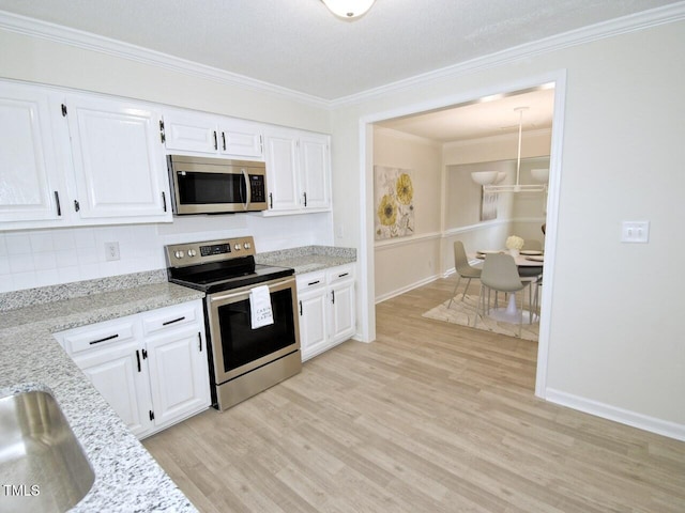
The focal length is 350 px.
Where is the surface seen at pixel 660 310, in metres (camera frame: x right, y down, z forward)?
(1.93, 0.33, 2.11)

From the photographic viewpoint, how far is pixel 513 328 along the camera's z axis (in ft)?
13.0

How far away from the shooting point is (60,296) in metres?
2.22

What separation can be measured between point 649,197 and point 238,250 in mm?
2943

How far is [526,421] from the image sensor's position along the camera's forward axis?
7.63 feet

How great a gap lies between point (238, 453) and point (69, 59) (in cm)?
251

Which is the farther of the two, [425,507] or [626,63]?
[626,63]

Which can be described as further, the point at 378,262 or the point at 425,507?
the point at 378,262

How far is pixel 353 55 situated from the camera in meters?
2.40

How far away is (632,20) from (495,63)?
2.51 feet

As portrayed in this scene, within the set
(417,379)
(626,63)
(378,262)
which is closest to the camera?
(626,63)

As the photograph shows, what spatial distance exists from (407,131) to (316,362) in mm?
3612

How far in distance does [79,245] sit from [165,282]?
1.93 ft

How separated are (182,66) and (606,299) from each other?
3.28 m

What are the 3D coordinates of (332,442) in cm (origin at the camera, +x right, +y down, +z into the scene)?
(-6, 117, 217)

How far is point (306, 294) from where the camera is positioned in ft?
10.1

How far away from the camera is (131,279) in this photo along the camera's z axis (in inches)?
98.2

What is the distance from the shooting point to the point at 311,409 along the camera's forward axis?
252 cm

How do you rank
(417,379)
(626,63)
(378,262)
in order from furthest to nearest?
(378,262), (417,379), (626,63)

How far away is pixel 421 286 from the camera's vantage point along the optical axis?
591cm

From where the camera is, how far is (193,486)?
1.86 m

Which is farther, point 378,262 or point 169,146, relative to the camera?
point 378,262

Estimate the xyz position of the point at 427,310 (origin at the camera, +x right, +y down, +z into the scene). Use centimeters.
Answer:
(114, 73, 467)
